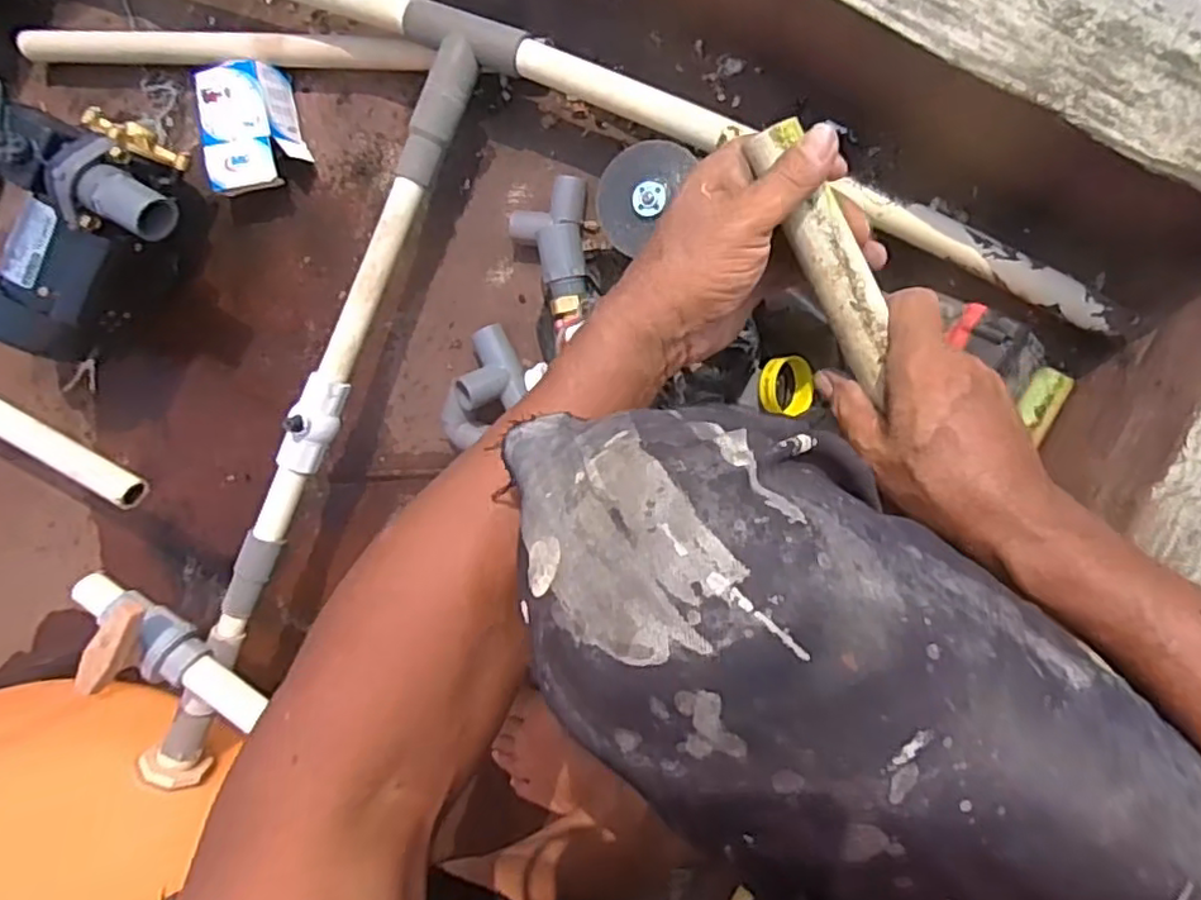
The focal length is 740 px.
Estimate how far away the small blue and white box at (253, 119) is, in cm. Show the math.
Edges: (233, 61), (265, 189)
True size ≈ 13.7 cm
Apparent size = √((265 - 233)² + (189 - 61)²) = 132 px
Distance = focal length × true size / apparent size = 740 × 13.7 / 132 = 76.8 cm
